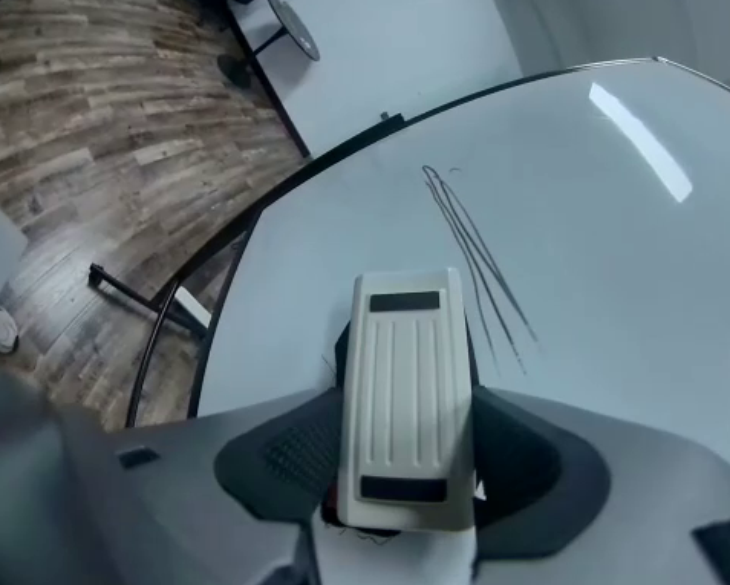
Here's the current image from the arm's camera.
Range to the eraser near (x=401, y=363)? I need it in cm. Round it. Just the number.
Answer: 9
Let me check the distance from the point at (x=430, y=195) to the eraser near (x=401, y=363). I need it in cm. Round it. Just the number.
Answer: 17
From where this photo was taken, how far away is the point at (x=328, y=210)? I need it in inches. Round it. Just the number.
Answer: 11
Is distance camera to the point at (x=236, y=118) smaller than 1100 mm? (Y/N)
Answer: N.
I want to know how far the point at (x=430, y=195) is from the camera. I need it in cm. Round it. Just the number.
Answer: 20
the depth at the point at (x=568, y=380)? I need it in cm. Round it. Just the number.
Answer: 8
